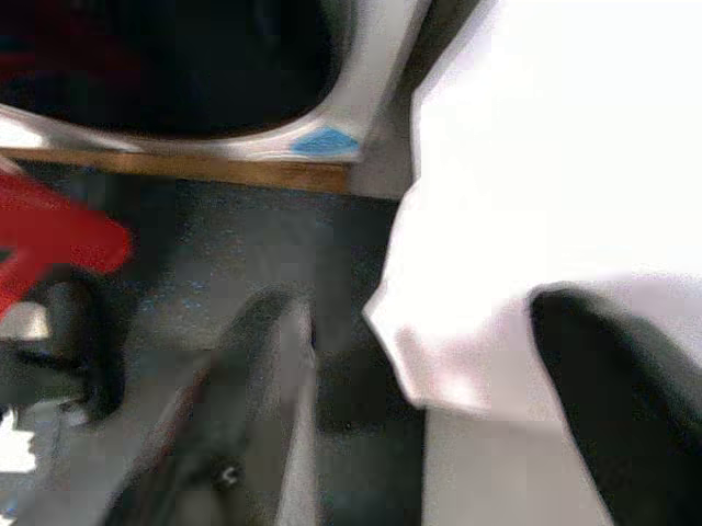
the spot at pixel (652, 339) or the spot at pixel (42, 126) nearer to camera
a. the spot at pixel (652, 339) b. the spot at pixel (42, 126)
a
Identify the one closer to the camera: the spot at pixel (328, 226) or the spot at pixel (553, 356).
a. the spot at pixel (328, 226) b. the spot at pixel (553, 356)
b
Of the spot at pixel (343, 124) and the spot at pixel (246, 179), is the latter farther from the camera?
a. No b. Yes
b
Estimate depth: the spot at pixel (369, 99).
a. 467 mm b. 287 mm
a
